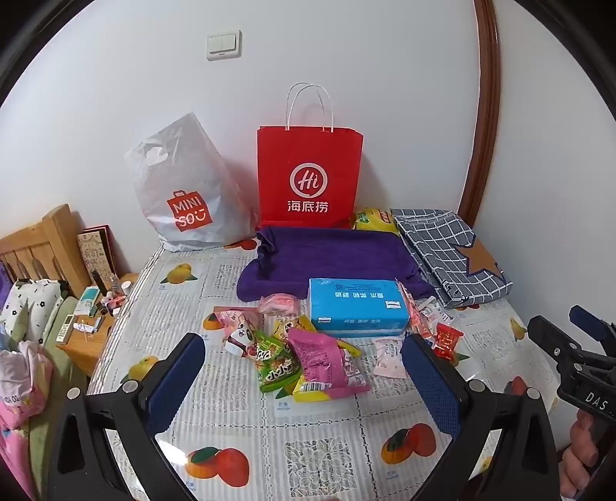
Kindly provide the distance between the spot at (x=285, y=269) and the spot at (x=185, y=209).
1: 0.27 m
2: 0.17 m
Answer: 1
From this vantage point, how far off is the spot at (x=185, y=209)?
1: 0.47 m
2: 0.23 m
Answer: 1
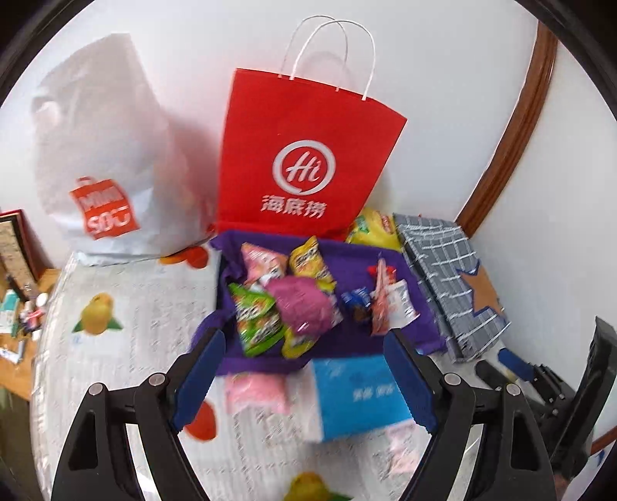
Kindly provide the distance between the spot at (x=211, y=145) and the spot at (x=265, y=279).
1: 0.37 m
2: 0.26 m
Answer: 2
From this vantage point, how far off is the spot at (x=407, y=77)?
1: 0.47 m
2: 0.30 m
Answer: 2
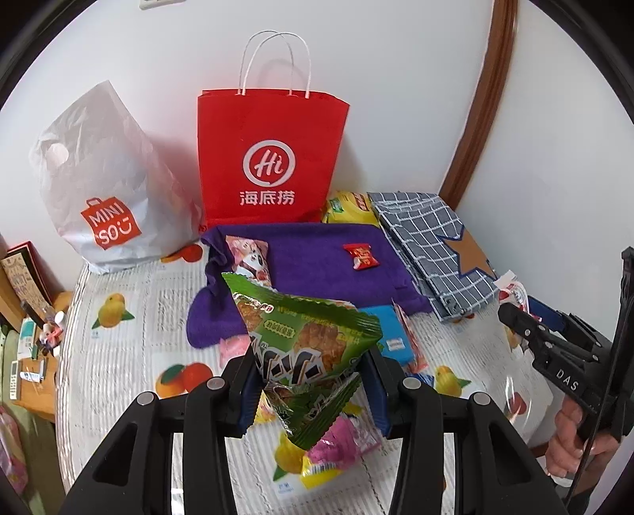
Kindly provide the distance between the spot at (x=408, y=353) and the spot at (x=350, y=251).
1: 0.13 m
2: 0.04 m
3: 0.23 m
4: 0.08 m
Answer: 3
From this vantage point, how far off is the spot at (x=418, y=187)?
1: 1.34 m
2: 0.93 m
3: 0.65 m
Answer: 3
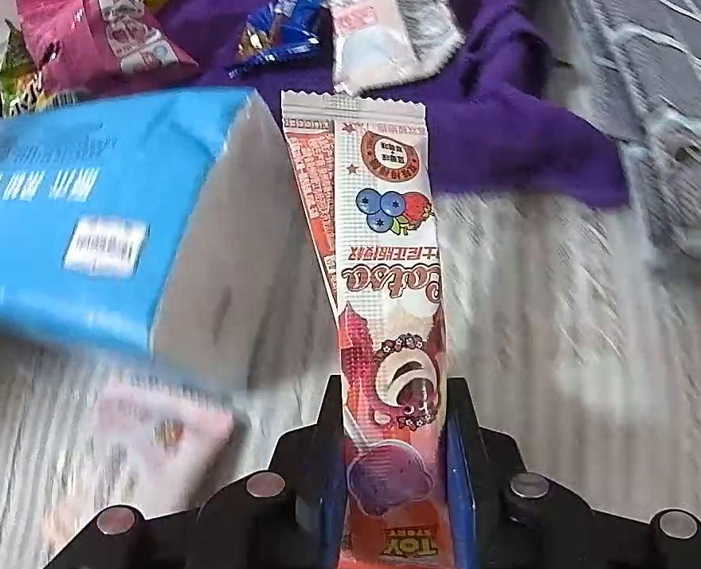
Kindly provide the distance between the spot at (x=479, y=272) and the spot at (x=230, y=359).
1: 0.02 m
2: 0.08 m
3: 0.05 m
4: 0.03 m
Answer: 2
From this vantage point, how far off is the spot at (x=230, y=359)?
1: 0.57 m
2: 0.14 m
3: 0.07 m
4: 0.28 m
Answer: 2
